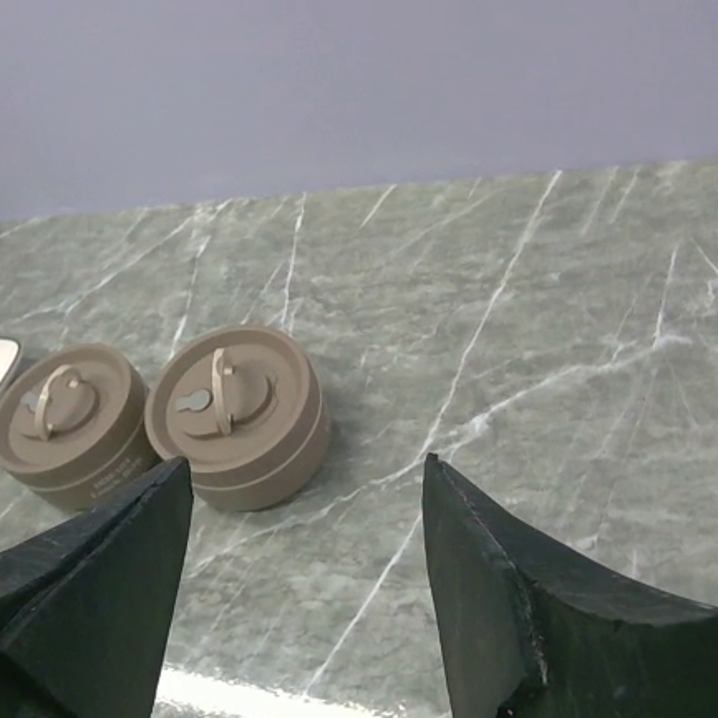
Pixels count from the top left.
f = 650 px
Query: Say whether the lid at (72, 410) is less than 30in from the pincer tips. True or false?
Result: true
